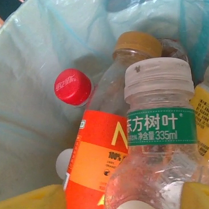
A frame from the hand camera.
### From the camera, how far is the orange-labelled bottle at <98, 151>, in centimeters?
14.5 centimeters.

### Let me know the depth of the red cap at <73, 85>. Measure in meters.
0.187 meters.

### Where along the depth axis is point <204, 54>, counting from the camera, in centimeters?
20.8 centimeters.

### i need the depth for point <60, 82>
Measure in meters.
0.193 meters.

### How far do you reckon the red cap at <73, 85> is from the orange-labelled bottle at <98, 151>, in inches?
2.6 inches.

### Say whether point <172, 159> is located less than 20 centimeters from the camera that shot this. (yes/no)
Yes.

